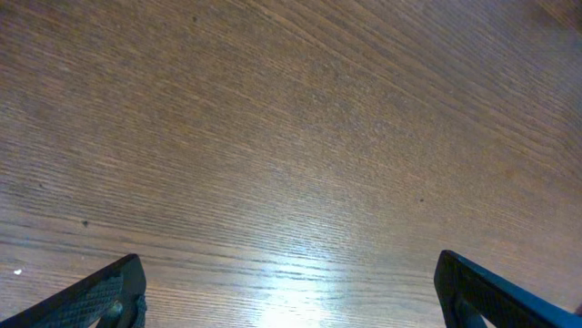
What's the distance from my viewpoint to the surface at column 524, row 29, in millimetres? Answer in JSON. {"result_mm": 230}
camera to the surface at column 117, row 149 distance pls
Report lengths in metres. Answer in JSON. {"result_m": 0.163}
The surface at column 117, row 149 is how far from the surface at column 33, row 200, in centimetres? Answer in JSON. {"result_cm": 5.1}
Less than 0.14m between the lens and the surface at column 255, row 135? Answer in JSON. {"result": false}
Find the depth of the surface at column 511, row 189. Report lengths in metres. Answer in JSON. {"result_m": 0.271}
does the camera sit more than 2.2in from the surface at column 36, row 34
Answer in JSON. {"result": true}
